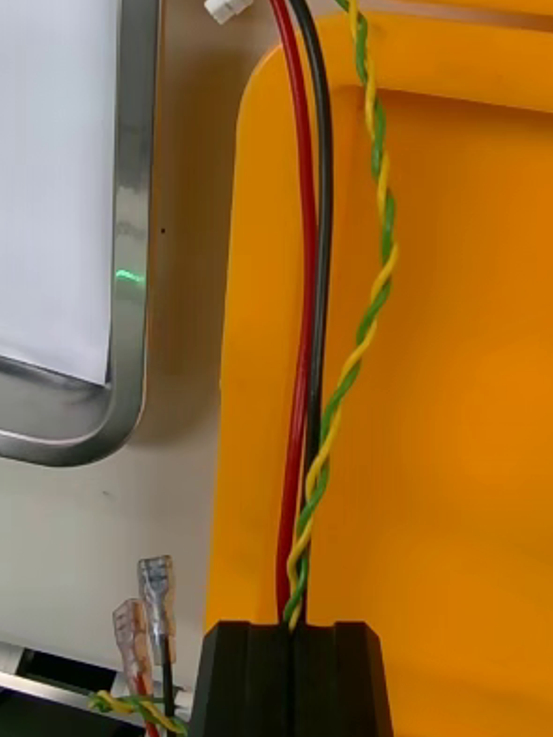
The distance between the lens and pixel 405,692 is 314 mm.
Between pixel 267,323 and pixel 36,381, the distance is 131 mm.
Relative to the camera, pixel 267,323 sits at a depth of 178 mm.
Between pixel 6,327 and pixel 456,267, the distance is 162 mm.
